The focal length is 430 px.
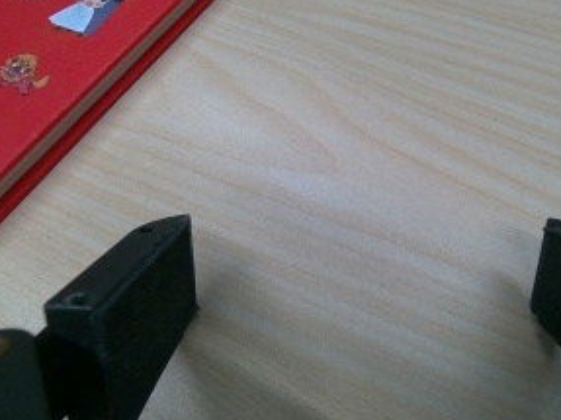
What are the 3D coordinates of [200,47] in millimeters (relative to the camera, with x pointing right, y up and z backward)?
(-27, 55, -148)

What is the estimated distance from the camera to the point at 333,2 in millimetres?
155

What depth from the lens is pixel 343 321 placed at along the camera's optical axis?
9.8cm

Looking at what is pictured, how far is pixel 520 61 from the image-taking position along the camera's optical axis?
13.4cm

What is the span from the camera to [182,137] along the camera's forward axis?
0.129 m

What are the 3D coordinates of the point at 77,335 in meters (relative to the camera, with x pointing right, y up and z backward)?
(-0.027, -0.017, -0.060)

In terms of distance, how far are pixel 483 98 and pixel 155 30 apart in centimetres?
10.7

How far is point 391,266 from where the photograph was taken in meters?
0.104

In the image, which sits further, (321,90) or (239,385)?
(321,90)

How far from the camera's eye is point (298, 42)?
14.6 centimetres

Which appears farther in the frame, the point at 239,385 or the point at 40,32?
the point at 40,32

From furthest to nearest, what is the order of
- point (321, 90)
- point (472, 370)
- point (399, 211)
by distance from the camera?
point (321, 90) > point (399, 211) > point (472, 370)

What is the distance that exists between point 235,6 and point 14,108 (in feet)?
0.264

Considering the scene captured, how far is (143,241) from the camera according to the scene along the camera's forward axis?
78mm

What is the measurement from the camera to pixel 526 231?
0.105m

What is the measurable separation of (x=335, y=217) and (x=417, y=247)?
0.022 m

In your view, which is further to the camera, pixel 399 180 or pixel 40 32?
pixel 40 32

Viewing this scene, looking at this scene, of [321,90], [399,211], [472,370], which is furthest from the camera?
[321,90]

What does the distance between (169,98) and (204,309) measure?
0.229 ft

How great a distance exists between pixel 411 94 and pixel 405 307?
0.225 ft

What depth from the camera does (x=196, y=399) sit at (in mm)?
93

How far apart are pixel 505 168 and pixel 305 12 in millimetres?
90

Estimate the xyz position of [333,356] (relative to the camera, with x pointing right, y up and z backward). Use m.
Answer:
(0.012, -0.033, -0.095)
